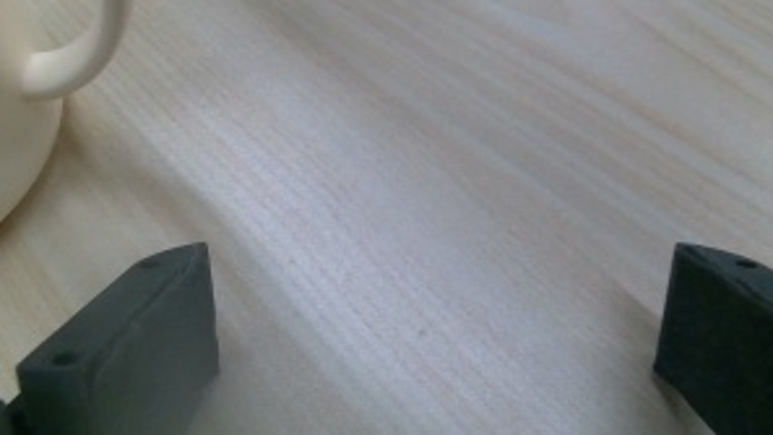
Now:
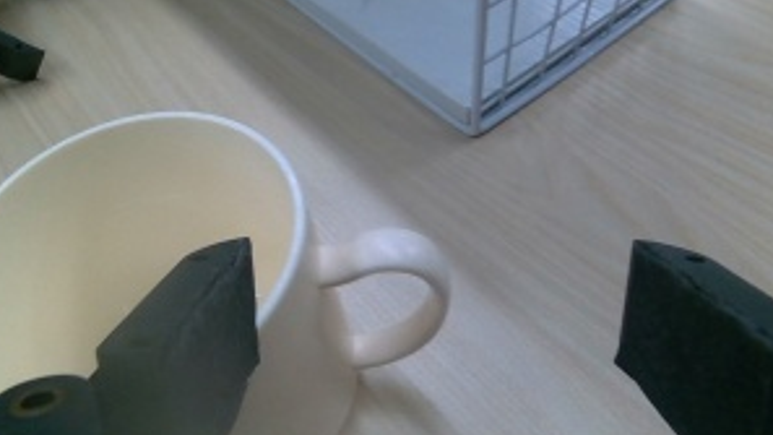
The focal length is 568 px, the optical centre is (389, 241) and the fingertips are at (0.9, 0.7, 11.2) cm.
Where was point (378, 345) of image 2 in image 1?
[66, 66]
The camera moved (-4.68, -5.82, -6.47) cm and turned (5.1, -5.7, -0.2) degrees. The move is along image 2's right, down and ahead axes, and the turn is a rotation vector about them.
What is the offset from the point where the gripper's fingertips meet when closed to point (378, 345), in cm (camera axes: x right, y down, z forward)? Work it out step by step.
In image 1: (66, 66)
Lens distortion: small
With the camera's turn undone = (66, 66) rotated by (-5.1, 5.7, 0.2) degrees = (144, 126)
Disparity in x = 144 - 378 = -234 px
Pixels from centre = 144 - 389 = -245 px
Depth = (focal length * move right - pixels from centre * move ahead) / disparity = (568 * (-4.68) - (-245) * (-6.47)) / (-234) = (-2658.24 - 1585.15) / (-234) = -4243.39 / (-234) = 18.1 cm
Right of the camera = (x - centre x) * depth / focal length = (378 - 389) * 18.1 / 568 = -0.4 cm
Down from the camera = (y - centre y) * depth / focal length = (345 - 241) * 18.1 / 568 = 3.3 cm
Offset = (right, down, depth) - fingertips = (-0.4, 3.3, 18.1) - (0.9, 0.7, 11.2) = (-1.3, 2.6, 6.9) cm
Between the fingers? no
